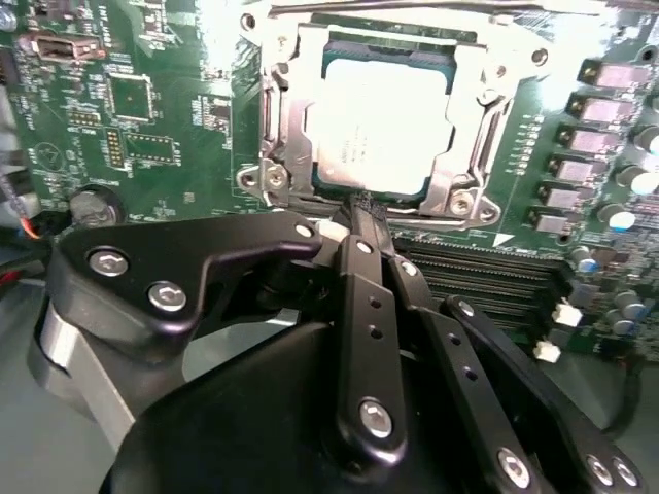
Please give distance of the cpu at (373,135) from the cover at (276,124).
Options: 2.1 in | 3.2 in | 1.3 in
1.3 in
Tell me if the cover at (276,124) is beyond 8 in from the camera.
Options: Yes | No
No
Which is nearer to the camera, would you say: pixel (44,330) or the cpu at (373,135)?
Options: pixel (44,330) | the cpu at (373,135)
pixel (44,330)
How far is pixel (65,126) from pixel (369,214)?
Options: 2.5 in | 4.9 in
4.9 in
distance camera pixel (296,261)
Options: 4.3 in | 7.8 in
4.3 in
Is it pixel (23,451) or pixel (626,413) that's farther from the camera?
Options: pixel (23,451) | pixel (626,413)
pixel (626,413)
Pixel (596,385) to pixel (44,330), how far?
Options: 3.6 in | 7.9 in | 17.2 in | 37.6 in
7.9 in
